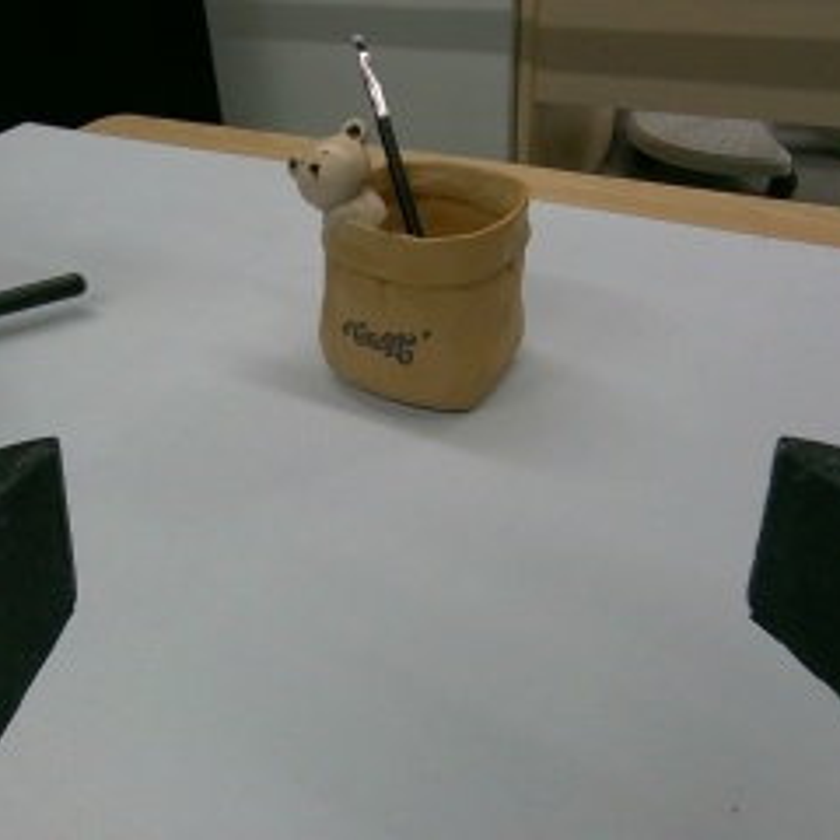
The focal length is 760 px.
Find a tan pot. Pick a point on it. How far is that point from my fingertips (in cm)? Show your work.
Where the fingertips would meet: pixel (401, 464), depth ≈ 11.2 cm
Tan pot: pixel (421, 295), depth ≈ 27.1 cm
Forward = object depth - fingertip depth = 27.1 - 11.2 = 15.9 cm
Right of the fingertips ≈ 2.0 cm
Down from the fingertips ≈ -5.1 cm
Straight-line distance = √(forward² + right² + down²) = √(15.9² + 2.0² + (-5.1)²) = 16.8 cm
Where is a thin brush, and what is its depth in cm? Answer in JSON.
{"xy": [372, 78], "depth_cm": 31.1}
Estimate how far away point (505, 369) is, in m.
0.310
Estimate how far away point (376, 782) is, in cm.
19.3
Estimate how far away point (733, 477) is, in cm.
26.2
